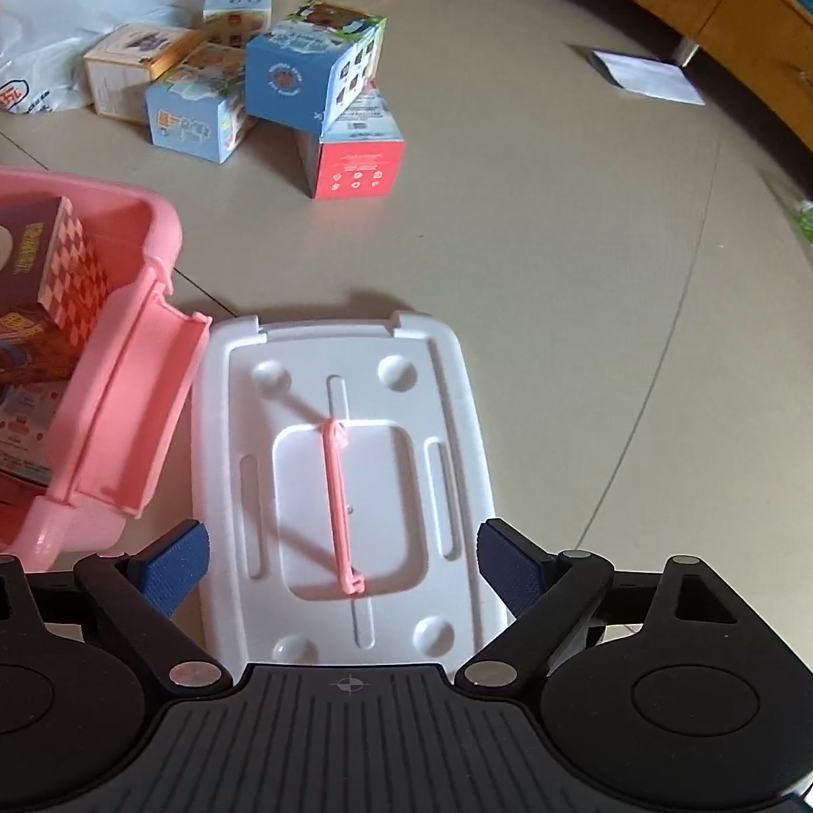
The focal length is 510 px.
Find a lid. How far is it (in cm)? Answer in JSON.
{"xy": [436, 423], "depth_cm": 34.1}
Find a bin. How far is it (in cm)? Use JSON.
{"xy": [153, 369], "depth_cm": 20.9}
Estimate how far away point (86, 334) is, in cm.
23.6
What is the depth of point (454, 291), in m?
0.40
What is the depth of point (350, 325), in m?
0.36
